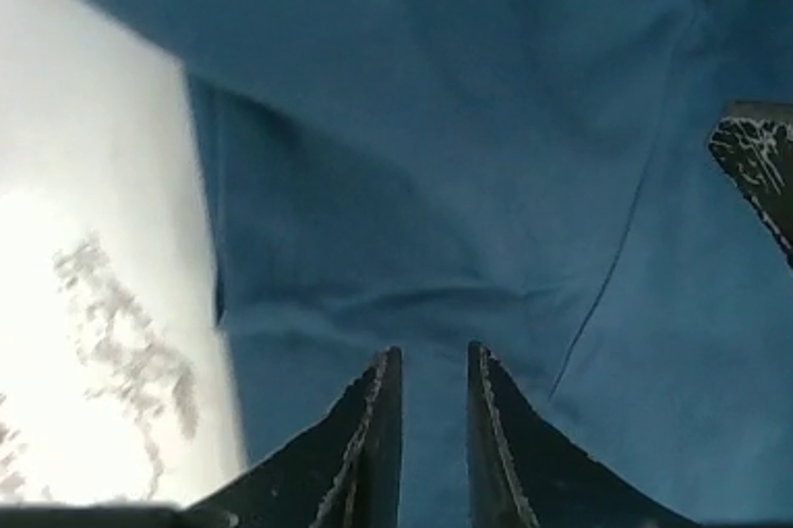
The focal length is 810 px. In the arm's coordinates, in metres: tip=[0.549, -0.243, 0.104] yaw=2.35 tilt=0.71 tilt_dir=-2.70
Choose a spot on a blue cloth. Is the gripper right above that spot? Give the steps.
Blue cloth: at (466, 1)
Where the gripper would land: (356, 276)
Gap right in the image ~ 0.030 m
Gap up in the image ~ 0.072 m
Image right, in the arm's axes = (cos(yaw), sin(yaw)) = (cos(2.35), sin(2.35)) = (-0.703, 0.711)
Image up, in the arm's axes = (-sin(yaw), cos(yaw)) = (-0.711, -0.703)
Move = gap right * image right + gap up * image up = 0.030 * (-0.703, 0.711) + 0.072 * (-0.711, -0.703) = (-0.072, -0.029) m
New position = tip + move = (0.549, -0.243) + (-0.072, -0.029) = (0.477, -0.272) m
Length of the move = sqrt((-0.072)**2 + (-0.029)**2) = 0.078 m
Lined up (within 0.02 m)? 0.078 >= 0.02, so no
